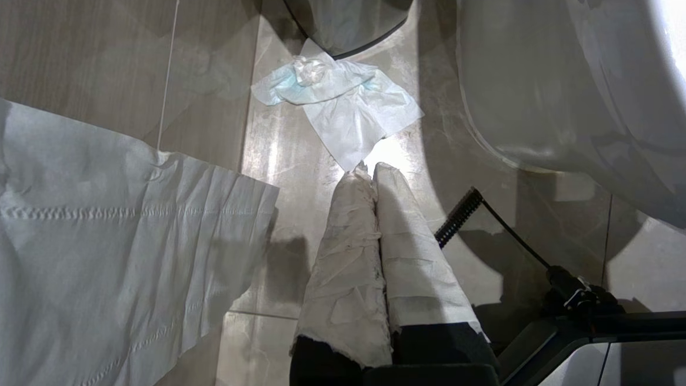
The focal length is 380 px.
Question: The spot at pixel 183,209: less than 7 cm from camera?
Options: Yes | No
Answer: No

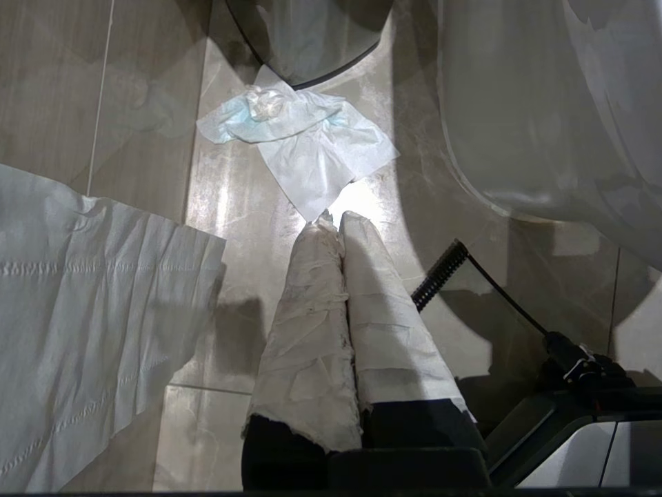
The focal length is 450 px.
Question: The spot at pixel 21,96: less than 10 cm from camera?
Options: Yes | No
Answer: No

